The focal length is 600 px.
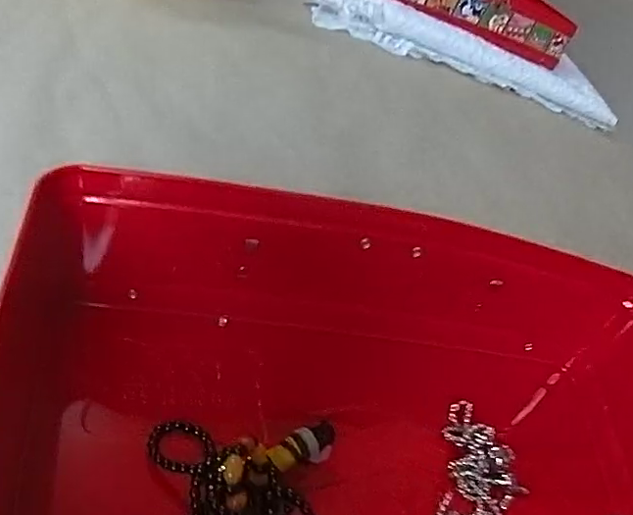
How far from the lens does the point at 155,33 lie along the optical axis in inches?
16.79

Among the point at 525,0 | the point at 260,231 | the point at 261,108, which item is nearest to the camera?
the point at 260,231

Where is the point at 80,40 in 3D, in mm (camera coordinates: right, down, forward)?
(-158, -166, 392)

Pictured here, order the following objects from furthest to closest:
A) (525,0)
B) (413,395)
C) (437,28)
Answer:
(525,0)
(437,28)
(413,395)

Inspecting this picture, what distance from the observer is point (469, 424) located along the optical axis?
0.769 feet

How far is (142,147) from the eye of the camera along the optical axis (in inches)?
12.22

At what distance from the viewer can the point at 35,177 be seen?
0.27 metres

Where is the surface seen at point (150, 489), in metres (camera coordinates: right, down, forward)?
(-0.054, 0.074, 0.177)

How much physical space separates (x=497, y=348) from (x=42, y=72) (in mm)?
312

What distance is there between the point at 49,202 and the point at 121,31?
29.2 cm

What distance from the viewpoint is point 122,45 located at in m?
0.40

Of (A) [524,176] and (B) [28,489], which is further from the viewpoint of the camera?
(A) [524,176]

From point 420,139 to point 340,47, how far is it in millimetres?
143

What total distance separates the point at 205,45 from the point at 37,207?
0.30m

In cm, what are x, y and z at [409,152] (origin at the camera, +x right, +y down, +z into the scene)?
(6.2, -7.2, 39.6)

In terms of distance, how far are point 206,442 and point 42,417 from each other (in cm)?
5.7

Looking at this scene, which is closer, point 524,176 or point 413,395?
point 413,395

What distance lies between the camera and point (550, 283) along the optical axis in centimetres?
24.5

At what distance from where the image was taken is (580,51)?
1.60 metres

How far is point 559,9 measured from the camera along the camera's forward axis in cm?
170.4

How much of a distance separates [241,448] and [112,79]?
274 millimetres

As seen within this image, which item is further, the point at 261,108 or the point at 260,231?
the point at 261,108

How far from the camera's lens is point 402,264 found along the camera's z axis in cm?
23.1
